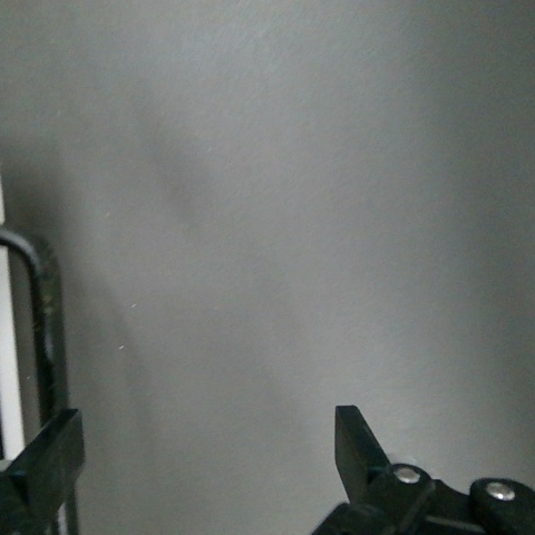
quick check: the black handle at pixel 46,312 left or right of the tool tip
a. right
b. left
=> b.
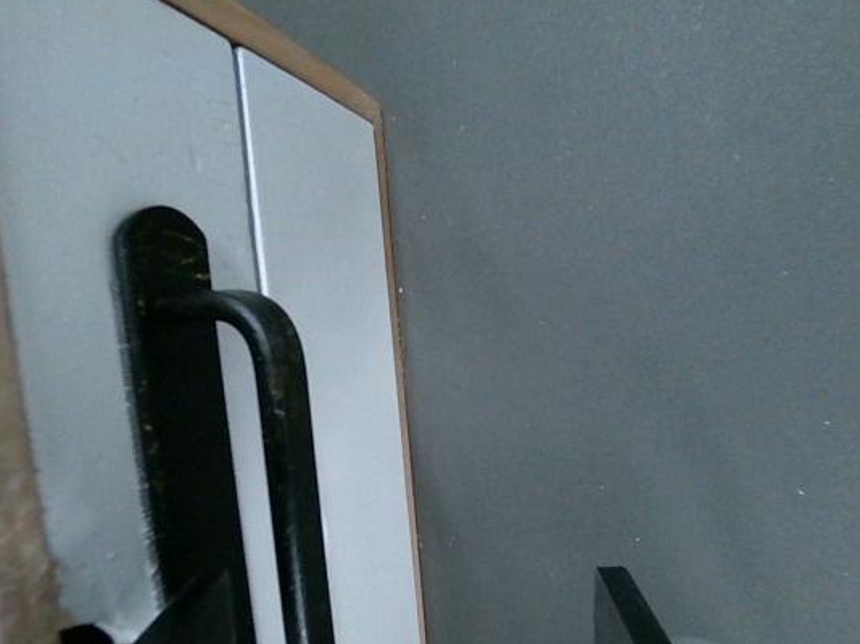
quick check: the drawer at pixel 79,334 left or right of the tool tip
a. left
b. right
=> a.
